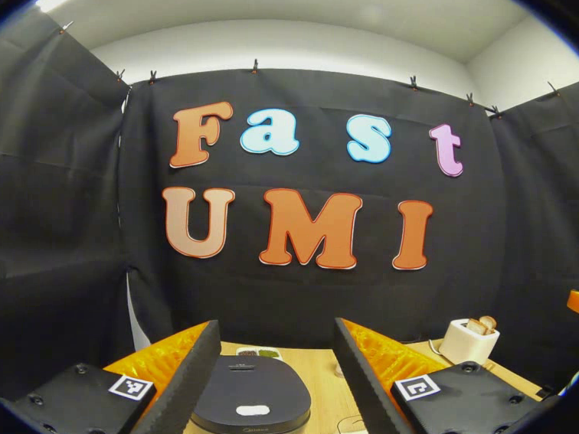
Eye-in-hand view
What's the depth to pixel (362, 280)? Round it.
0.89 metres
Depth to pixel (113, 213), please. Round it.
0.89 metres
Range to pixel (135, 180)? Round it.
0.95 metres
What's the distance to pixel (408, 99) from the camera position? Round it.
0.94 metres
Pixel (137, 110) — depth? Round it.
0.94 metres
